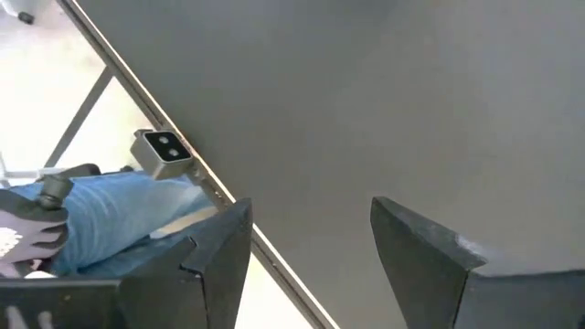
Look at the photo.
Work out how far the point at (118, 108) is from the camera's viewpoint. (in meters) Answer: ~1.527 m.
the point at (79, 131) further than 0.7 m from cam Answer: Yep.
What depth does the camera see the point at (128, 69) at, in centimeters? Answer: ~36.2 cm.
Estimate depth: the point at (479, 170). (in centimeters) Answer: ~23.8 cm.
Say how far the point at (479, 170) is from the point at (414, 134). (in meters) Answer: ~0.057 m.
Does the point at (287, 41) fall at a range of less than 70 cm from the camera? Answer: Yep.
